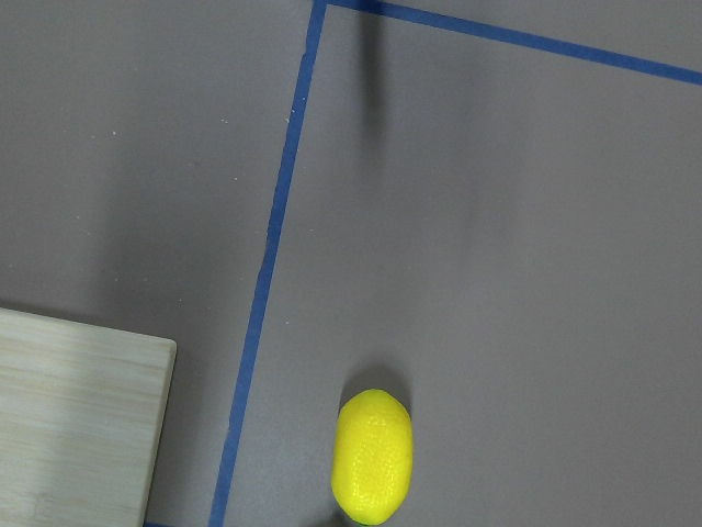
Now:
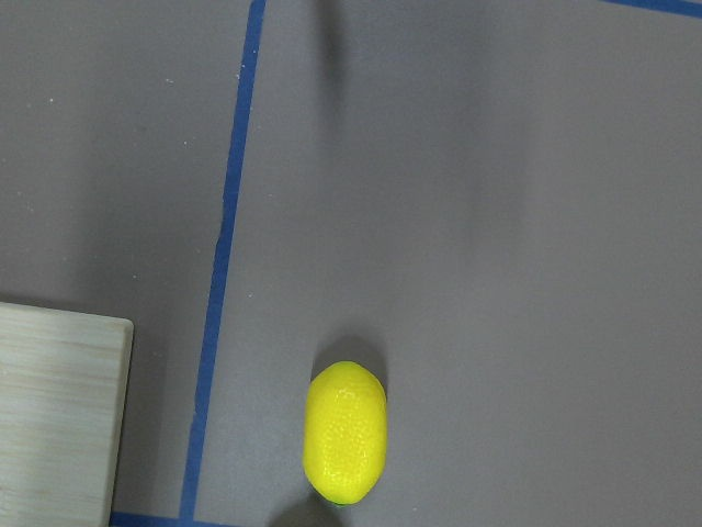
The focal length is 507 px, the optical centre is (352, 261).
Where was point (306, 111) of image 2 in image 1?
[348, 155]
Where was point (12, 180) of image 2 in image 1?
[72, 204]
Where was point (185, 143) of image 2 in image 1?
[235, 178]
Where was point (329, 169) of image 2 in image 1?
[366, 209]
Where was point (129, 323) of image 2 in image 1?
[174, 343]
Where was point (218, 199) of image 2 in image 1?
[263, 231]
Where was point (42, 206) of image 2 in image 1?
[98, 230]
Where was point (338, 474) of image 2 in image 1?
[366, 496]
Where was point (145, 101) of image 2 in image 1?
[200, 138]
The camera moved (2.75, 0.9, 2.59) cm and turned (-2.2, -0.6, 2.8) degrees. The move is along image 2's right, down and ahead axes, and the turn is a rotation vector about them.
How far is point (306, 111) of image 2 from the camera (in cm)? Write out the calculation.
Match in image 1: (348, 155)
Lens distortion: small
Without the rotation = (348, 155) rotated by (2.2, 0.6, -2.8) degrees = (348, 135)
Disparity in x = 348 - 306 = 42 px
Pixels from centre = 348 - 352 = -4 px
Depth = (focal length × move right - pixels from centre × move ahead) / disparity = (507 × 2.75 - (-4) × 2.59) / 42 = (1394.25 - (-10.36)) / 42 = 1404.61 / 42 = 33.4 cm
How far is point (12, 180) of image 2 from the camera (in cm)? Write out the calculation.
Match in image 1: (72, 204)
Lens distortion: small
Without the rotation = (72, 204) rotated by (2.2, 0.6, -2.8) degrees = (75, 198)
Disparity in x = 75 - 12 = 63 px
Pixels from centre = 75 - 352 = -277 px
Depth = (focal length × move right - pixels from centre × move ahead) / disparity = (507 × 2.75 - (-277) × 2.59) / 63 = (1394.25 - (-717.43)) / 63 = 2111.68 / 63 = 33.5 cm
